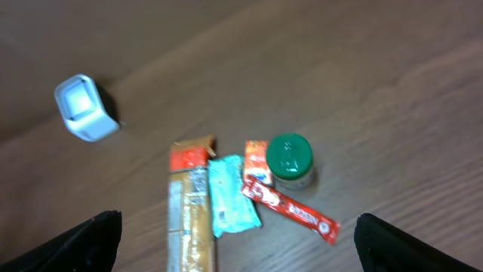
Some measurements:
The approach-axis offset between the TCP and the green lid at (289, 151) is 23.1 cm.
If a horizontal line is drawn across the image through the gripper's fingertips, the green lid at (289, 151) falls above it.
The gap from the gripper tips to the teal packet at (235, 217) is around 31.4 cm.
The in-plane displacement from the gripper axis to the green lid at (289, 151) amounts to 6.8 cm right and 9.2 cm down.
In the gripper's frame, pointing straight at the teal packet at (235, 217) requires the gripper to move down.
